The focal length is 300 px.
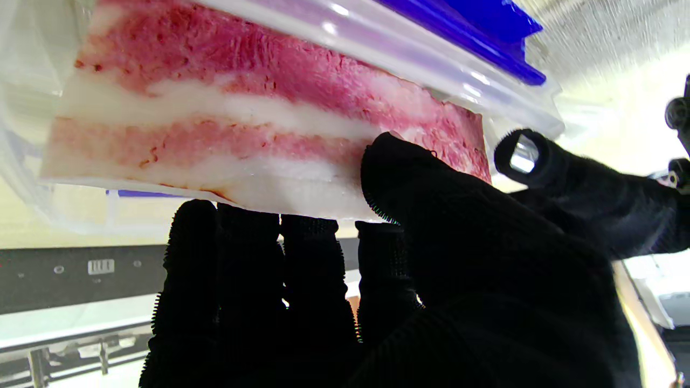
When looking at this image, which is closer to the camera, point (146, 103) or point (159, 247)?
point (146, 103)

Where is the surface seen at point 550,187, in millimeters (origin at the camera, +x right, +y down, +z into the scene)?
(99, -4, 134)

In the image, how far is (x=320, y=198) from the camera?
99 mm

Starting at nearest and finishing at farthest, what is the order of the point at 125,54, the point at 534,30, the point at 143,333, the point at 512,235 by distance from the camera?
the point at 512,235 < the point at 125,54 < the point at 534,30 < the point at 143,333

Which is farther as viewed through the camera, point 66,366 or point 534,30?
point 66,366

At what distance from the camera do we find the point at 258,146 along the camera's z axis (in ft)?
0.304

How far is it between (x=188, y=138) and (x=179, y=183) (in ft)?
0.043

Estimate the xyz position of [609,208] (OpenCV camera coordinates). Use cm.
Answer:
(12.8, 0.6, 13.5)

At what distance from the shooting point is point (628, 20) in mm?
170

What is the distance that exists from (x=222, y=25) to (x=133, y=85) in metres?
0.033

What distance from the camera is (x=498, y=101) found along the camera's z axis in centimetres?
11.7

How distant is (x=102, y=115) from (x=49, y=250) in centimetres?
37.6

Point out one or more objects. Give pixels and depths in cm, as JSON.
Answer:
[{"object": "bacon slice", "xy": [226, 124], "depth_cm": 9.1}]

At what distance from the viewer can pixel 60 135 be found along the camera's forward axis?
0.248ft

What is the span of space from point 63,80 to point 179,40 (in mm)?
91

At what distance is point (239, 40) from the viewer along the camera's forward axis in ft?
0.314

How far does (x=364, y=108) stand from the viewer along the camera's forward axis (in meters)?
0.108

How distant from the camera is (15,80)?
0.421 ft
